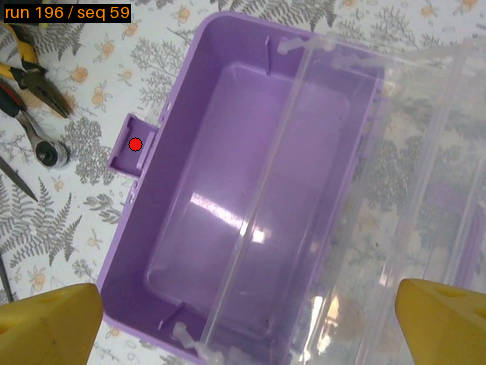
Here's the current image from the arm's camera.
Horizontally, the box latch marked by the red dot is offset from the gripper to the left.
